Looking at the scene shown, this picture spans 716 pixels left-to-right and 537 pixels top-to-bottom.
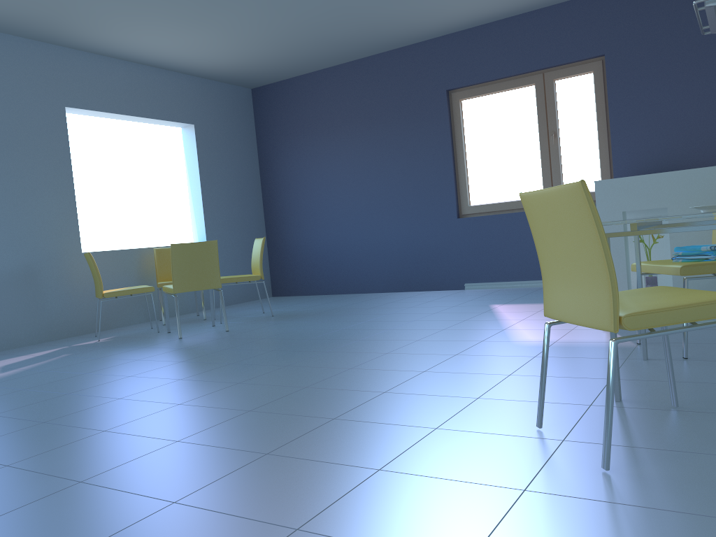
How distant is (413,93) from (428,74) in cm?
24

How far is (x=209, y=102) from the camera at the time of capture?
6.80m

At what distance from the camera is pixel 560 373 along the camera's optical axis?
2.48 m

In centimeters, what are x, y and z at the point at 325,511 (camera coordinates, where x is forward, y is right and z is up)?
(141, -7, -55)

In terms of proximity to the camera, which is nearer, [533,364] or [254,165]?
[533,364]

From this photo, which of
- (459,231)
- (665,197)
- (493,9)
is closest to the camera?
(665,197)

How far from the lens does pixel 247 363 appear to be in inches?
131

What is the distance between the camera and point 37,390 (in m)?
3.13

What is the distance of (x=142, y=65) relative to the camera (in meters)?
6.07

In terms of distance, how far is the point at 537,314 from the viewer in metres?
4.07

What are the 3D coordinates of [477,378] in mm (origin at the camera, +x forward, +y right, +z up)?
(2519, 484, -447)

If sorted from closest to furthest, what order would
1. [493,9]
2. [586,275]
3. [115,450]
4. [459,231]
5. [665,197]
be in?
[586,275]
[115,450]
[665,197]
[493,9]
[459,231]

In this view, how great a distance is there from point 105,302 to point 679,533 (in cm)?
527

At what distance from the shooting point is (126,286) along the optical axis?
19.0ft

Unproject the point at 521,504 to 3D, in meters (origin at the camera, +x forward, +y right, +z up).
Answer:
(1.36, 0.36, -0.52)

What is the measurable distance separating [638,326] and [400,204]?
16.6 ft

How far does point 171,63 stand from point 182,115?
0.54 m

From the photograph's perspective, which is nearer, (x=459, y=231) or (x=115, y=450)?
(x=115, y=450)

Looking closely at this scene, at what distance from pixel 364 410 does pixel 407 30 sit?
4533mm

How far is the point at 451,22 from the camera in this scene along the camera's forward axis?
570 centimetres

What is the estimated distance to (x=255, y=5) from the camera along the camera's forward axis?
191 inches

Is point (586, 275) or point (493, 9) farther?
point (493, 9)

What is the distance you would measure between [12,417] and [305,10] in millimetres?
3802
